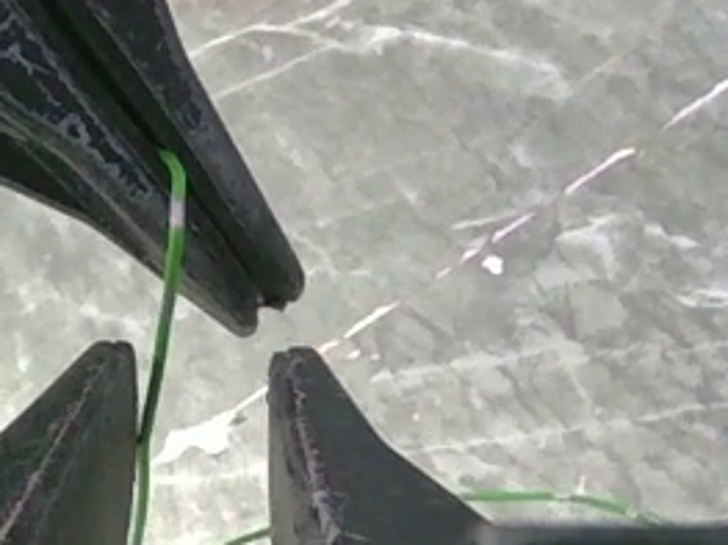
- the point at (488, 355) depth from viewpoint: 42.3 centimetres
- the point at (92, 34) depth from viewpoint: 13.7 centimetres
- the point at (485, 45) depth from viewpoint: 47.5 centimetres
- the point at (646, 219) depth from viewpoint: 41.6 centimetres
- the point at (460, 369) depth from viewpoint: 42.6 centimetres
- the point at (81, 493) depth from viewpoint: 10.2 centimetres
